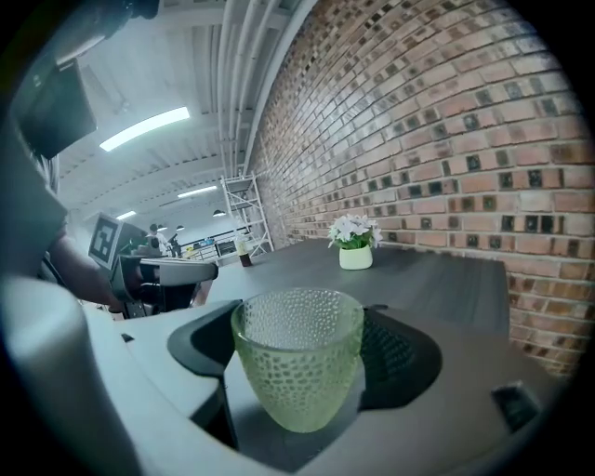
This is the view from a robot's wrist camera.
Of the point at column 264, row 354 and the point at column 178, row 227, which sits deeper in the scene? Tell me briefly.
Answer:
That would be the point at column 178, row 227.
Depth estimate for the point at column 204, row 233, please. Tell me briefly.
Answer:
I'd say 433.7 centimetres.
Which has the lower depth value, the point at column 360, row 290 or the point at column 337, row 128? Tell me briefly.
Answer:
The point at column 360, row 290 is closer.
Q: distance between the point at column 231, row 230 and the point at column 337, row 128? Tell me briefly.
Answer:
About 483.5 centimetres apart.
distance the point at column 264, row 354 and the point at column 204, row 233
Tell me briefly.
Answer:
Best guess: 535.6 centimetres.
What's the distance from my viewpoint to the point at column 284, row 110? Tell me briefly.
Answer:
99.6 centimetres from the camera.
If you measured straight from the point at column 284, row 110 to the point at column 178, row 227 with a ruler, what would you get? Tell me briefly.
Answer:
They're about 494.1 centimetres apart.
